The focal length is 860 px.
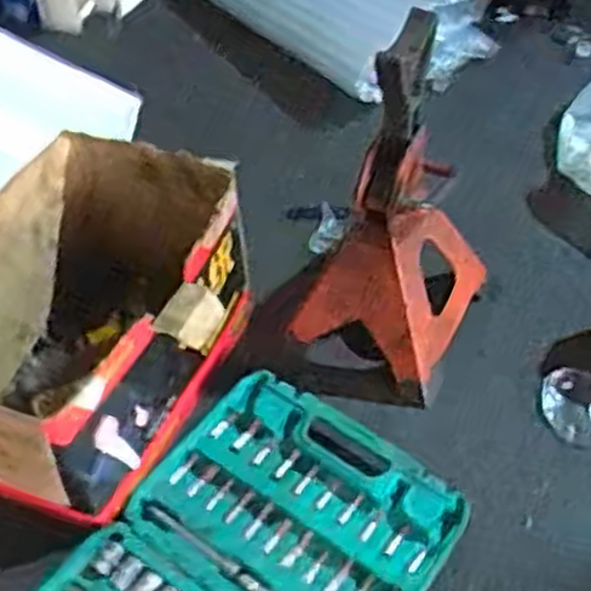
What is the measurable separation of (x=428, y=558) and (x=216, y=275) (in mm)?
317

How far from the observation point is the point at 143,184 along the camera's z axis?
2.777ft

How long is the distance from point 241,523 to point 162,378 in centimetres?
14.3

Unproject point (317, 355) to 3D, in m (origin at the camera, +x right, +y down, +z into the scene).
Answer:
(0.024, 0.063, 0.901)

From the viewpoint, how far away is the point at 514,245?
101.0 cm

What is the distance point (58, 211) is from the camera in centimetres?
86.9

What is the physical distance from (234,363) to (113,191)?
0.223 metres

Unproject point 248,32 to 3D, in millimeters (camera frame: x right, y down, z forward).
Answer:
(-67, -382, 1244)

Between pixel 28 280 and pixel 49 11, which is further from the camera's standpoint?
pixel 49 11

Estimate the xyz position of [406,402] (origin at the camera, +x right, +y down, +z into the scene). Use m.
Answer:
(0.110, 0.107, 0.850)

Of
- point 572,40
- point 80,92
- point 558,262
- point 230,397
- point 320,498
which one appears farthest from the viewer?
point 572,40

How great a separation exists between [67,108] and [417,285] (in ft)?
1.810

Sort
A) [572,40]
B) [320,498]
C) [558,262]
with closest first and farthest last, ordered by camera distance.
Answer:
1. [320,498]
2. [558,262]
3. [572,40]

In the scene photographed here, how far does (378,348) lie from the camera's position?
0.856m

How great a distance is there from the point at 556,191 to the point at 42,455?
69.5 centimetres

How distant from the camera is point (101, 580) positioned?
715 millimetres

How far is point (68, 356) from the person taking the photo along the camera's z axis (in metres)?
0.872

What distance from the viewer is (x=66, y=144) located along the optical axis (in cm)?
85.6

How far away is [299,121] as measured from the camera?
1.184 meters

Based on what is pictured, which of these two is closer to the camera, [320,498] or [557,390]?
[320,498]

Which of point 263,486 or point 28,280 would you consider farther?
point 28,280

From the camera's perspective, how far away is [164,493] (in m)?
0.763

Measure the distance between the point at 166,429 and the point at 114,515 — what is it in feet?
0.344
